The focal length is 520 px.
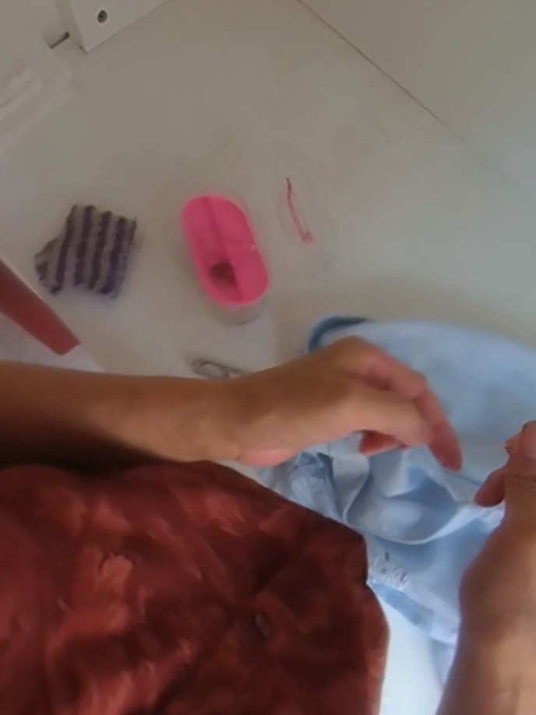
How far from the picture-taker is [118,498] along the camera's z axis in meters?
0.238

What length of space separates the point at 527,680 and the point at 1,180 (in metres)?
0.679

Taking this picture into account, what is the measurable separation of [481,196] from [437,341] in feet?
0.795

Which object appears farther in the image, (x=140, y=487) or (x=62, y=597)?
(x=140, y=487)

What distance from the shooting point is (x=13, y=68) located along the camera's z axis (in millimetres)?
630

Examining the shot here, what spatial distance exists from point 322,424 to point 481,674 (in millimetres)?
132

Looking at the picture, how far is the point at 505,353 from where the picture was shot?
0.548 metres

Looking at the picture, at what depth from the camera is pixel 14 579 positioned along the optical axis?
17.9 centimetres

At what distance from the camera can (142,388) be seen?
28.0cm

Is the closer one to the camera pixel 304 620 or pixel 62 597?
pixel 62 597

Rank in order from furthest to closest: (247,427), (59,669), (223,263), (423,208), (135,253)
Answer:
(423,208)
(135,253)
(223,263)
(247,427)
(59,669)

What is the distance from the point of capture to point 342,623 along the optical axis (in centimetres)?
26.7

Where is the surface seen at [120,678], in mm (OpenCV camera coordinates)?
(-51, 110, 177)

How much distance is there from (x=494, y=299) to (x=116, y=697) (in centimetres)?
58.4

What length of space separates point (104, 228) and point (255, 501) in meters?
0.390

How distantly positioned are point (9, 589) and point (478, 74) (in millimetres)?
754

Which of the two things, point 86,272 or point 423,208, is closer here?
point 86,272

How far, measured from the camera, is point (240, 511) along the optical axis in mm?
294

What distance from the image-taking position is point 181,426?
265mm

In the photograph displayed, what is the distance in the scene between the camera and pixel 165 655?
0.659 ft

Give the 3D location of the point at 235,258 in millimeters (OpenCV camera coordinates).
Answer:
(-34, -103, 537)

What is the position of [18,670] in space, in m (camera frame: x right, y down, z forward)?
(-0.080, 0.101, 0.165)

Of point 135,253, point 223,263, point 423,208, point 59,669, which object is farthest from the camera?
point 423,208
